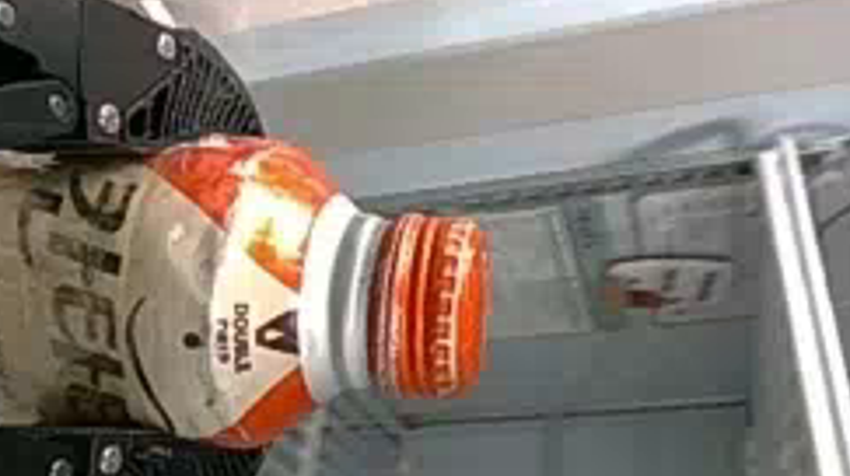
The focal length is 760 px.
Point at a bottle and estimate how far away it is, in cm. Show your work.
Position in the image: (169, 292)
Edge pixels: (180, 145), (180, 435)
Span in pixels = 435 - 145 = 290 px
Real span ≈ 5.5 cm
Distance from the camera = focal length × real span / span in pixels = 760 × 5.5 / 290 = 14.4 cm
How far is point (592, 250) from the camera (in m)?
0.407
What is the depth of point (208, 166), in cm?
14.2
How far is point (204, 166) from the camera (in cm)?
14.2
